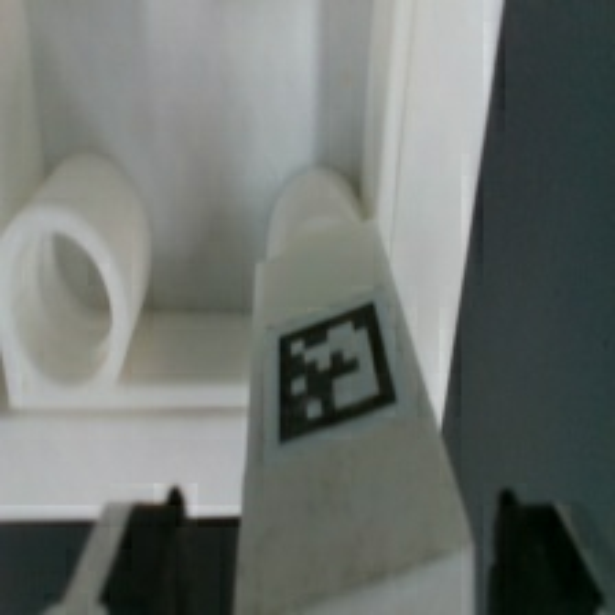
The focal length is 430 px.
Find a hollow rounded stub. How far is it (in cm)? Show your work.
Pixel: (319, 199)
Endpoints: (269, 223), (350, 189)
Size in the image = √((350 - 269)² + (223 - 189)²) = 88 px
Actual size ≈ 2.5 cm
Depth = focal length · actual size / size in the image = 430 · 2.5 / 88 = 12.2 cm
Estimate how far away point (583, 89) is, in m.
0.137
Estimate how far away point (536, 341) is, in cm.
15.9
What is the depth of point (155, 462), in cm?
12.5
